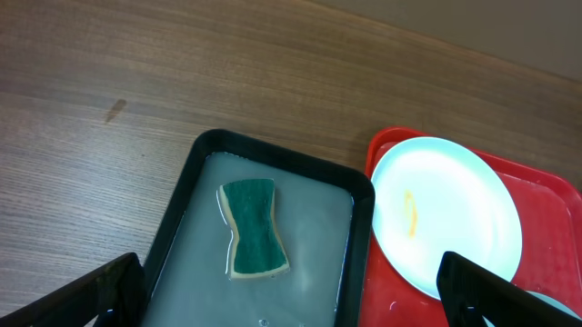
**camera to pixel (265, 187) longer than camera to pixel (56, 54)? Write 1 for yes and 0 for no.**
0

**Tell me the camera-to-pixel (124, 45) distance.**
roughly 14.1 in

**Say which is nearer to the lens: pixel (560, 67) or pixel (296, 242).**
pixel (296, 242)

